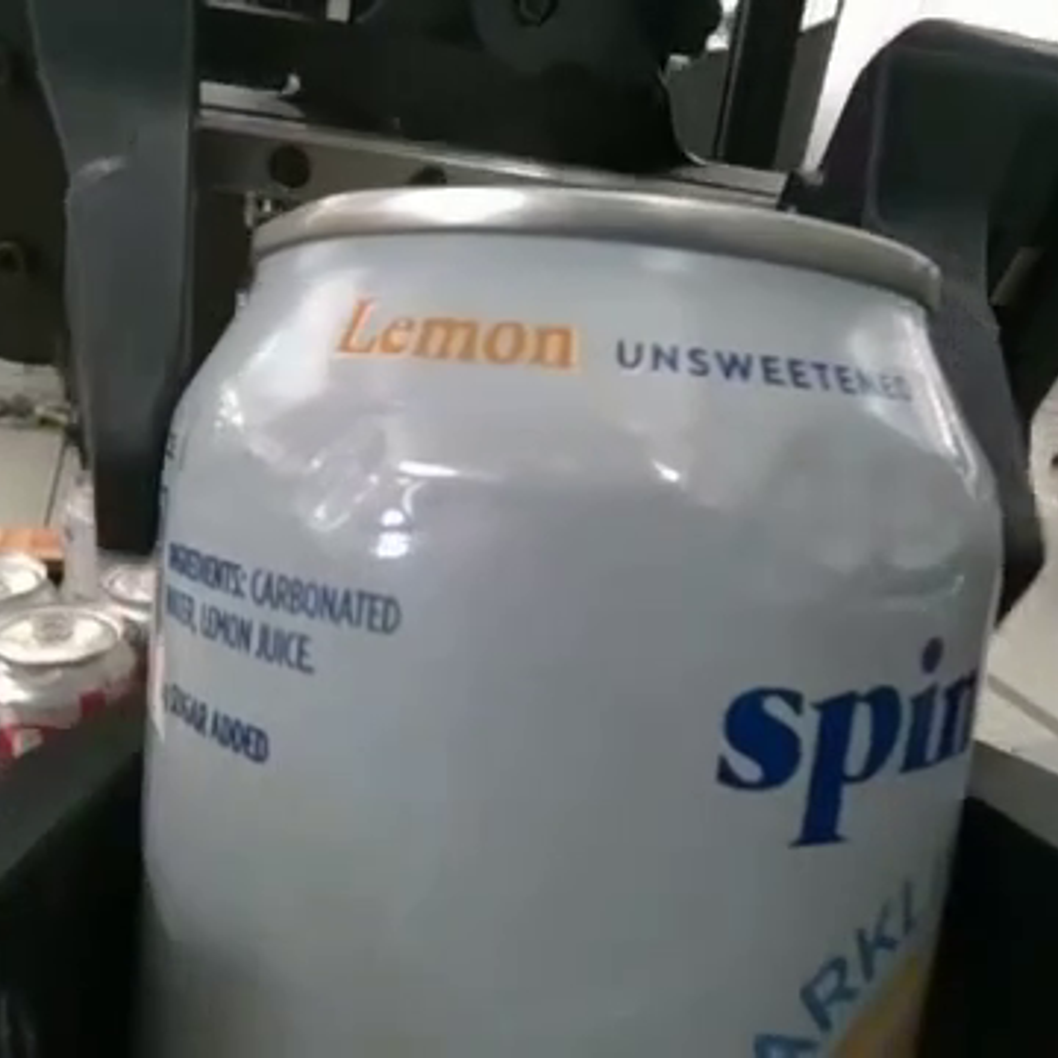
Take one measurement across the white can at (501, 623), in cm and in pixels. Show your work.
Physical size ≈ 5.6 cm
Opposite edges: (160, 623), (988, 623)
Size in the image = 988 - 160 = 828 px
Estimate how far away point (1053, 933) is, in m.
0.065
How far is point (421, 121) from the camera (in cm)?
13.3
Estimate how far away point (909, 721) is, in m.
0.059
